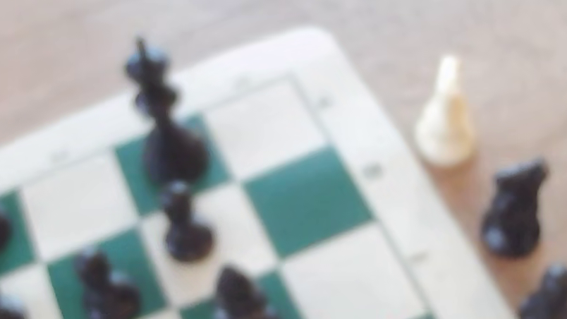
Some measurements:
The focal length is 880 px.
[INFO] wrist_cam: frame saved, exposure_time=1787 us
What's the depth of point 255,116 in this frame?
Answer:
around 0.301 meters
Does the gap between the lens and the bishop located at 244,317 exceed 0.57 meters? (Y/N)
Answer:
N
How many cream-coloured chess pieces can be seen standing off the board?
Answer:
Just one
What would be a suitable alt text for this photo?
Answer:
A blurry view of a green and white chessboard with chess pieces on and beside it.
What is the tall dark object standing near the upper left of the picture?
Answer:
A black chess king
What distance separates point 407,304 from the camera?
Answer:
around 0.258 meters
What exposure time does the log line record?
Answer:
The log line records an exposure time of 1787 us.
